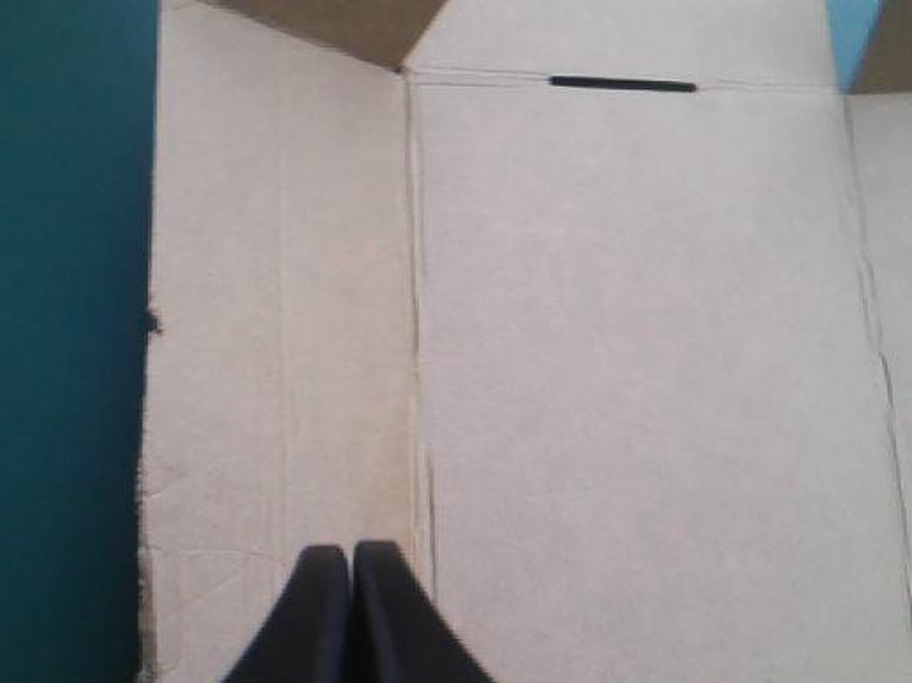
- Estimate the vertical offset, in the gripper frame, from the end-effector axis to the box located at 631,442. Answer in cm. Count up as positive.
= -5.9
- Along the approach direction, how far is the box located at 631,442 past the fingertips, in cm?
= 17.9
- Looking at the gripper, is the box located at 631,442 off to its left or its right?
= right
